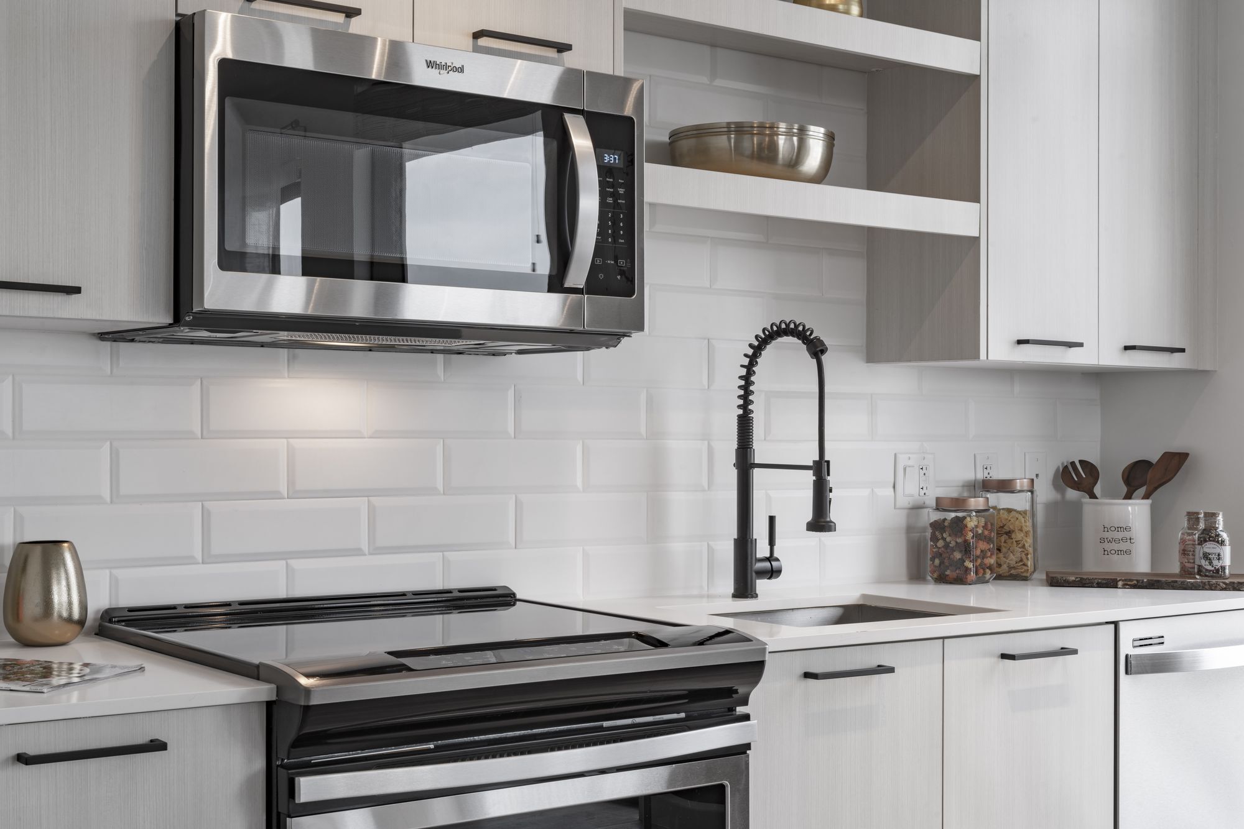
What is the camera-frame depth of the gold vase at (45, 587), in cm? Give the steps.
Edges: (46, 540), (46, 646)
True size across the line of sight ≈ 15.6 cm
Size in pixels = 646 - 540 = 106 px
Focal length ≈ 1730 px
Distance from the camera = focal length * true size / size in pixels = 1730 * 15.6 / 106 = 254.6 cm
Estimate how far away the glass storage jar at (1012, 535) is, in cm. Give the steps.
Edges: (1007, 478), (1012, 579)
True size across the line of sight ≈ 22.0 cm
Size in pixels = sqrt((1012 - 1007)^2 + (579 - 478)^2) = 101 px
Distance from the camera = focal length * true size / size in pixels = 1730 * 22.0 / 101 = 376.8 cm
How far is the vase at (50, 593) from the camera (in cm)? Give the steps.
Edges: (45, 540), (45, 646)
True size across the line of sight ≈ 15.6 cm
Size in pixels = 646 - 540 = 106 px
Distance from the camera = focal length * true size / size in pixels = 1730 * 15.6 / 106 = 254.6 cm
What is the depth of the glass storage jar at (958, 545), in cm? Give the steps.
Edges: (963, 496), (963, 584)
True size across the line of sight ≈ 18.7 cm
Size in pixels = 584 - 496 = 88 px
Distance from the camera = focal length * true size / size in pixels = 1730 * 18.7 / 88 = 367.6 cm
